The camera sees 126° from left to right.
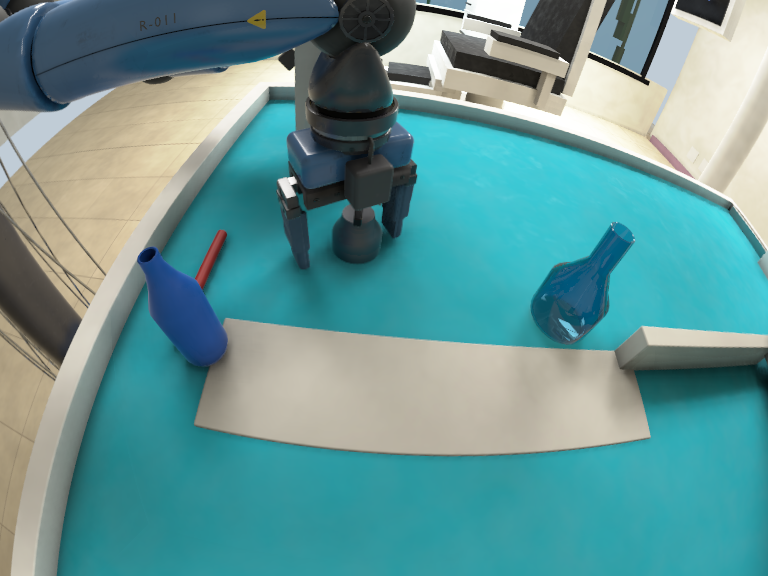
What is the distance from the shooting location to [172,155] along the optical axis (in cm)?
212.2

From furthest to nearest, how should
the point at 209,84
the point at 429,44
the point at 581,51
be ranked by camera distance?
the point at 429,44
the point at 209,84
the point at 581,51

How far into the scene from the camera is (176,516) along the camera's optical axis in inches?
7.30

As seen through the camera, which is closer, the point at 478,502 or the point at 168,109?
the point at 478,502

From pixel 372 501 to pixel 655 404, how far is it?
310 mm

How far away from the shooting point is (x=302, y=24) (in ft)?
0.49

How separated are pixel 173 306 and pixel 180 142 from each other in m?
2.75

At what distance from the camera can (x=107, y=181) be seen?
189.4 cm

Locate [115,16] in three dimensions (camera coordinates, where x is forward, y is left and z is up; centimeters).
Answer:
(11.0, 15.0, 15.1)

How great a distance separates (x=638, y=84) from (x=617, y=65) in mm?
493

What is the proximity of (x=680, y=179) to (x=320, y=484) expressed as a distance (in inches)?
40.49

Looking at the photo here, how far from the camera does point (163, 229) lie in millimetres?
334

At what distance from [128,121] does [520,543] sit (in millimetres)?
3931

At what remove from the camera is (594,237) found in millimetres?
444

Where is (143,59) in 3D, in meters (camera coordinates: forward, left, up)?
(0.138, 0.140, 0.133)

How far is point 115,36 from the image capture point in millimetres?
117

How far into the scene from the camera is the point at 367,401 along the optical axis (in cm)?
26.5

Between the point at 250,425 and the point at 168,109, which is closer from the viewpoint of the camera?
the point at 250,425

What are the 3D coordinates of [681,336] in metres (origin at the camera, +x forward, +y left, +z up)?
(0.279, -0.322, -0.052)

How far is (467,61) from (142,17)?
207.9 cm

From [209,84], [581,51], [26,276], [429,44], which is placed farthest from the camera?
[429,44]

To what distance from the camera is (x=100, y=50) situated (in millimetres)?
119

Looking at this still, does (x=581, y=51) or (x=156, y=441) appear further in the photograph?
(x=581, y=51)
